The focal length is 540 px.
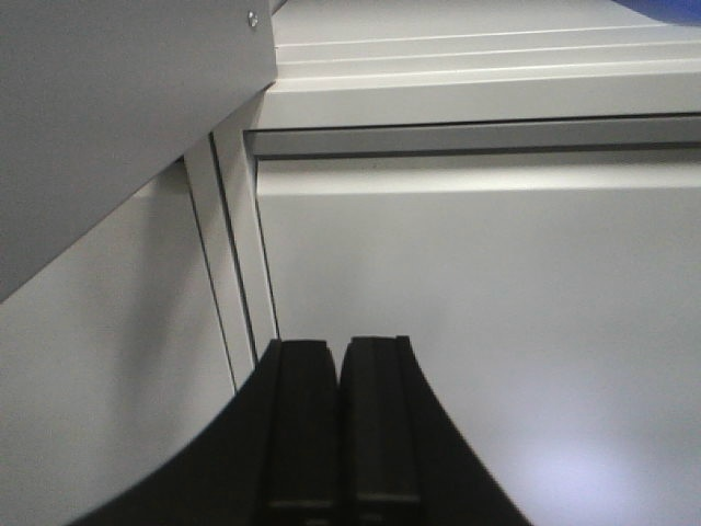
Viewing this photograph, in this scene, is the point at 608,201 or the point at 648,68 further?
the point at 608,201

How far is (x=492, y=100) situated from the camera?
308mm

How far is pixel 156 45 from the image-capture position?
0.203 metres

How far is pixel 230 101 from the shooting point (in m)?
0.268

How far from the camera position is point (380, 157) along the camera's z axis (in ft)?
1.140

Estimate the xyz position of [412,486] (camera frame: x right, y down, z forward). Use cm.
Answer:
(1.0, 3.4, 7.4)

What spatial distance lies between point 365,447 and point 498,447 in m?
0.415

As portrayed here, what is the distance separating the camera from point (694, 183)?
31.9 centimetres

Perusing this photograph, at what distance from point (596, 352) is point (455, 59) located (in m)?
0.228

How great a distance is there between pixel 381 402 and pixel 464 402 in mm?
361

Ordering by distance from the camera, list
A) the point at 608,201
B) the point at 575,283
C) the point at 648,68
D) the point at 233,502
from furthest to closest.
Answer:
the point at 575,283 → the point at 608,201 → the point at 648,68 → the point at 233,502

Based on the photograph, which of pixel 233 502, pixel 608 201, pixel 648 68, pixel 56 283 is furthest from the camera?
pixel 56 283

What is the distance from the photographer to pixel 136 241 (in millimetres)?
384

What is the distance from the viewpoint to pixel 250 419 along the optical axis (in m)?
0.083

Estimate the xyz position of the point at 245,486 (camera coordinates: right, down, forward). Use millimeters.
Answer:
(-11, 31, 68)

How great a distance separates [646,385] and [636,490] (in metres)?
0.125

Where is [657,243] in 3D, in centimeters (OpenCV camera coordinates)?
(19.9, 0.3, 33.8)

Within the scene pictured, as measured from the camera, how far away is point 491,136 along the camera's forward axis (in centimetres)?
31.9

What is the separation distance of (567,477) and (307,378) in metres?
0.446

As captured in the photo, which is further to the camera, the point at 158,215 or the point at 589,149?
the point at 158,215

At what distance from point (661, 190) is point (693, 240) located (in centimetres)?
4.2

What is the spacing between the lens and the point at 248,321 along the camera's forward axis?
1.363ft

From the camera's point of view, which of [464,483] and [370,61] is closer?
[464,483]
